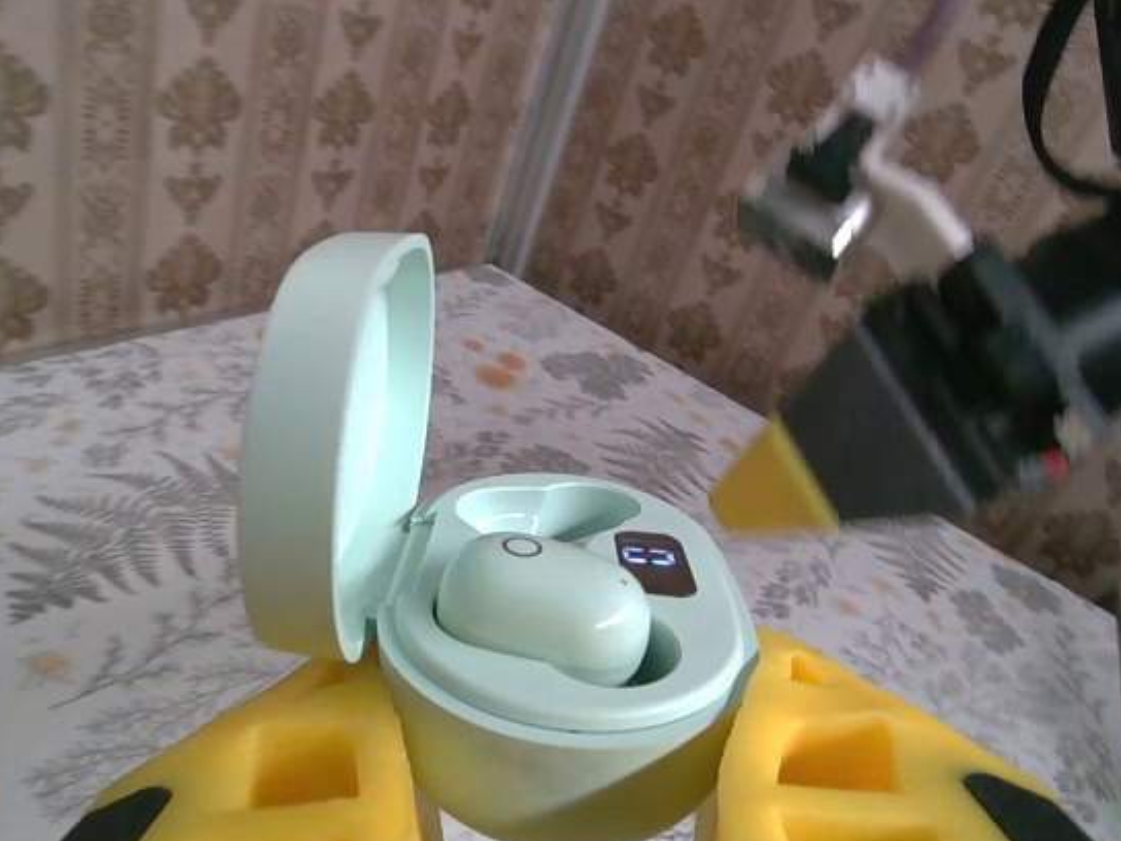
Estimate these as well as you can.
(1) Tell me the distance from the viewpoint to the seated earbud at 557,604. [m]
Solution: 0.075 metres.
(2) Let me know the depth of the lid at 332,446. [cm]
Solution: 6.1 centimetres.
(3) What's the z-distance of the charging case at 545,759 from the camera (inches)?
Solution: 2.6 inches.
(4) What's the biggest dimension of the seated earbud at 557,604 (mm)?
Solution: 21 millimetres.
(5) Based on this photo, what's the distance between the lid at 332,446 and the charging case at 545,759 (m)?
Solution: 0.032 metres.
